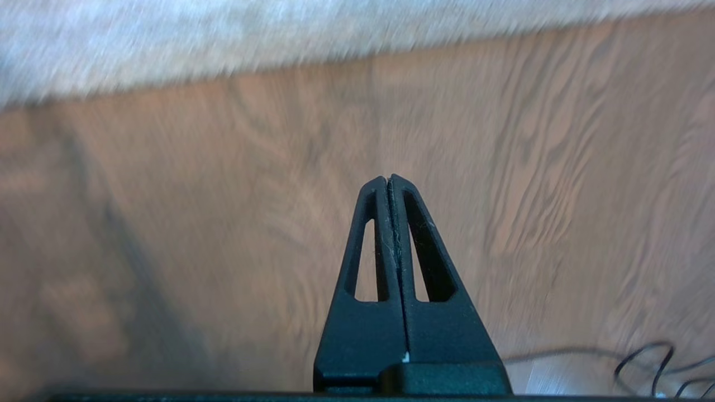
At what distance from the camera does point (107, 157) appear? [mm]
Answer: 306 millimetres.
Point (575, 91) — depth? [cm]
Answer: 36.4 centimetres.
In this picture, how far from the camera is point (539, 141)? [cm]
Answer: 38.5 centimetres.
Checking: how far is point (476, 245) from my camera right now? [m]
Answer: 0.441 metres.
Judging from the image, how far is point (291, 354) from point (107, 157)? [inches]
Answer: 12.6 inches.
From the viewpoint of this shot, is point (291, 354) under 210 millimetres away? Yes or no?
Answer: No.
